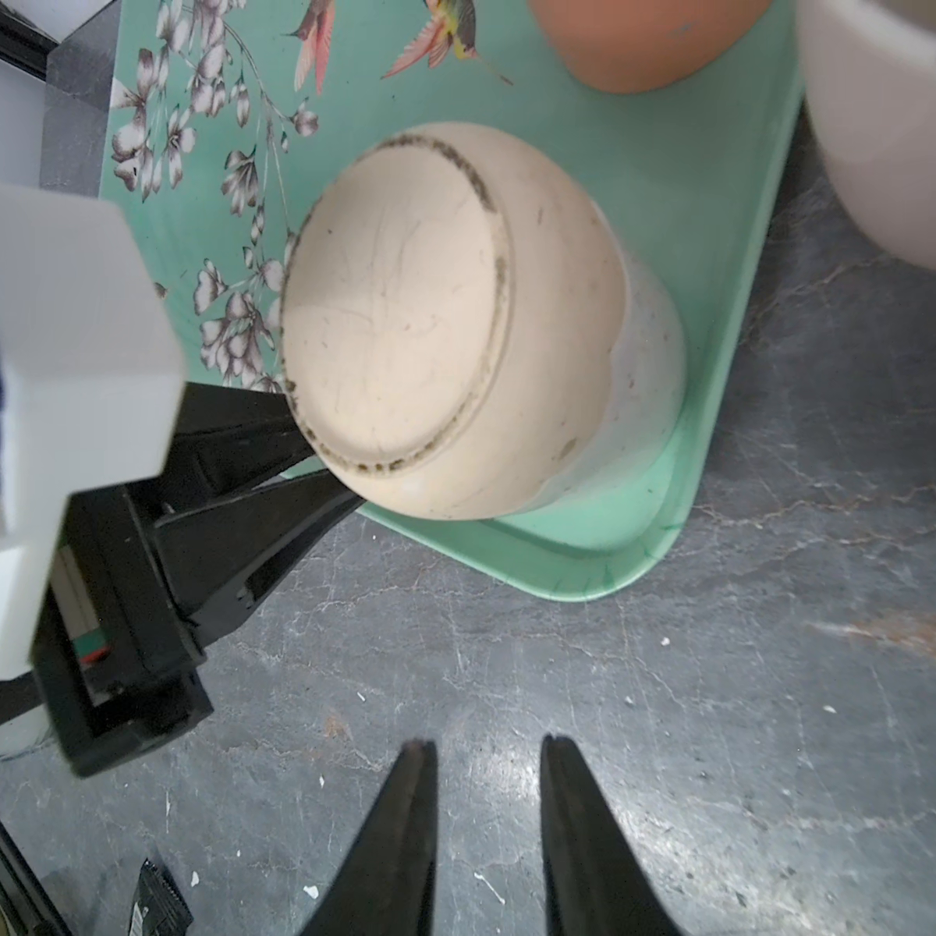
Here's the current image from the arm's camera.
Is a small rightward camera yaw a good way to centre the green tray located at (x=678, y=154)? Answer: yes
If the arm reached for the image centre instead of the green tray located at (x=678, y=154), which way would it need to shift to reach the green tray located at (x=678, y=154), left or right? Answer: right
